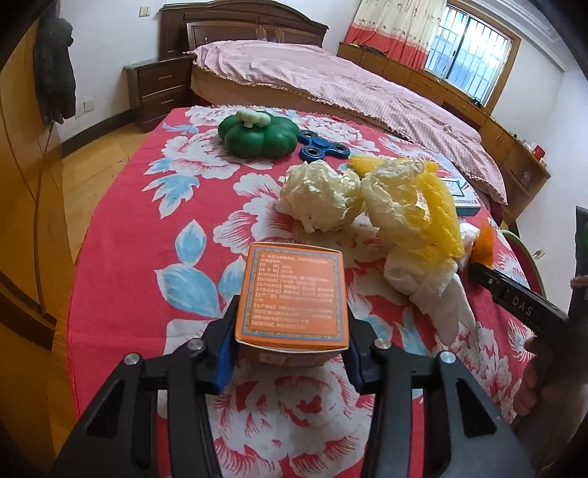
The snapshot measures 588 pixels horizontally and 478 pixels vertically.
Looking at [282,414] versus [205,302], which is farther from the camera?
[205,302]

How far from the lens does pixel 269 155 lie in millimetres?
225

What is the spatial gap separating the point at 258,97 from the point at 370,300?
3.693ft

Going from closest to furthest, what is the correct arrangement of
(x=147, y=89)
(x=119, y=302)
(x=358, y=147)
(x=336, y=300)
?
(x=336, y=300), (x=119, y=302), (x=358, y=147), (x=147, y=89)

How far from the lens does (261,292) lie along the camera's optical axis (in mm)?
88

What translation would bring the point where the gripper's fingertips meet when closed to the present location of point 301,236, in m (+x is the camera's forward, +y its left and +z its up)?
(0.041, -0.008, 0.040)

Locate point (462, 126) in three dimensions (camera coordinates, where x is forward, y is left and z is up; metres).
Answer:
(1.222, -1.361, 0.930)

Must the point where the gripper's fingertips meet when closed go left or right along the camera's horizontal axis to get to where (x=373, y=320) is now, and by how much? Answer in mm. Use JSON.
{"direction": "right", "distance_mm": 56}

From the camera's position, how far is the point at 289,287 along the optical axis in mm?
91

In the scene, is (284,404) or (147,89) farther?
(147,89)

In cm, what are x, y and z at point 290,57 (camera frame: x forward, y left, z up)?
(124.2, 0.6, 136.6)

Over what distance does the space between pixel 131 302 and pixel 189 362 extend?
83mm

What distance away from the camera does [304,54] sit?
1416 mm

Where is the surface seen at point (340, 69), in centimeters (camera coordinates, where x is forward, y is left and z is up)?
(133.6, -38.2, 134.2)

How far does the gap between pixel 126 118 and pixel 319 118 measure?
176.5 centimetres

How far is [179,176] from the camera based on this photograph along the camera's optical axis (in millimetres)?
189

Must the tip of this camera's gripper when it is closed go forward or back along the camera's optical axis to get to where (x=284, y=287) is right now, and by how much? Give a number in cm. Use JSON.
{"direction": "back", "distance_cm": 4.0}

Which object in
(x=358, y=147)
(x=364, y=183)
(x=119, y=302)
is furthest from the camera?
(x=358, y=147)

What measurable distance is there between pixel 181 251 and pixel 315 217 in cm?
9.5

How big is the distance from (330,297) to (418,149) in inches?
16.54

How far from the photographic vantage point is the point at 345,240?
0.585 feet

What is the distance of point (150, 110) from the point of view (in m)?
1.098

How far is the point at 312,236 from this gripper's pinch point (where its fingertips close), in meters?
0.061

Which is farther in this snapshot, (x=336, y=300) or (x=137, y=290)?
(x=137, y=290)

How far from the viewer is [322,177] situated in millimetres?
139

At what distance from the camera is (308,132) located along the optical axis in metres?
0.275

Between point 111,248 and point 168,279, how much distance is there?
0.060m
